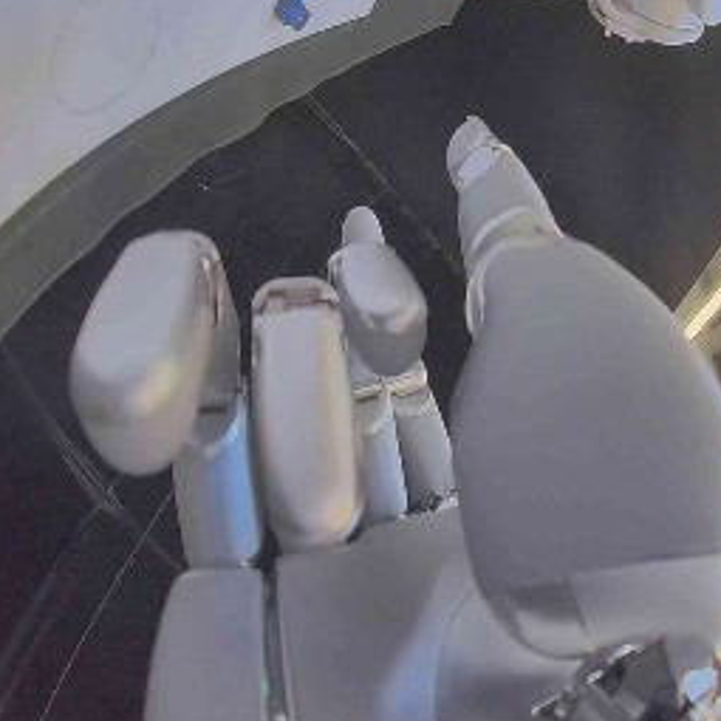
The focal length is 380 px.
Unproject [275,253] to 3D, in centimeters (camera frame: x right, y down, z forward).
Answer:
(-18.2, -17.4, 79.4)

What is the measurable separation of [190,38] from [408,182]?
2.696ft

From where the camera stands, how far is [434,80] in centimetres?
83.7

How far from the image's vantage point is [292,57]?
0.33 meters

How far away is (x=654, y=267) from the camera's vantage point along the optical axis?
956 mm

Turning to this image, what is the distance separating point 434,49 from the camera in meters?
0.80

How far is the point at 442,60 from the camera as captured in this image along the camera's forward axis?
810 mm

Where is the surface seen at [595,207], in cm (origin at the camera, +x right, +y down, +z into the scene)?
(66.8, -34.7, 91.1)

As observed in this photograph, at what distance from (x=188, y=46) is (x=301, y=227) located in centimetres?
62.9

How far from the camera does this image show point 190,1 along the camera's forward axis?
0.579 feet

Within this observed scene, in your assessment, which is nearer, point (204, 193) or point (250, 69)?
point (250, 69)

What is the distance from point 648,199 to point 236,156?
113.5 centimetres

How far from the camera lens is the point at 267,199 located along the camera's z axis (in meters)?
0.79

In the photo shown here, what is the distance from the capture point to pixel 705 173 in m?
0.78

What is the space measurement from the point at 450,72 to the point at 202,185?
2.057 ft

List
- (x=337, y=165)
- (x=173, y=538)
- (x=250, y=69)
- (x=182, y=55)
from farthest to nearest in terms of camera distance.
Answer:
1. (x=337, y=165)
2. (x=173, y=538)
3. (x=250, y=69)
4. (x=182, y=55)

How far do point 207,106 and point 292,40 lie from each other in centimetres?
9.6

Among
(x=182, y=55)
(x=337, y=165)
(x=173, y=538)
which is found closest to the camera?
(x=182, y=55)

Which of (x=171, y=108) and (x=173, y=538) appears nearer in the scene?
(x=171, y=108)

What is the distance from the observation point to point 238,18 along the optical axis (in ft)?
0.73

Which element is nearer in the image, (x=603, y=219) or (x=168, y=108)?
(x=168, y=108)

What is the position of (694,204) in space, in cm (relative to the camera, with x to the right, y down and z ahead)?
(103.3, -37.1, 83.1)

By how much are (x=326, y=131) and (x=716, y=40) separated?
3.814 ft
